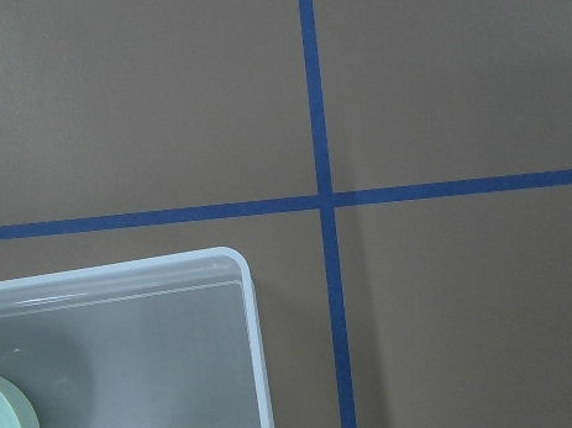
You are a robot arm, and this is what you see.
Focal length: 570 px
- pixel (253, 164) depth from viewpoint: 41 cm
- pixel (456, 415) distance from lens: 38 cm
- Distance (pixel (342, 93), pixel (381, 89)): 3 cm
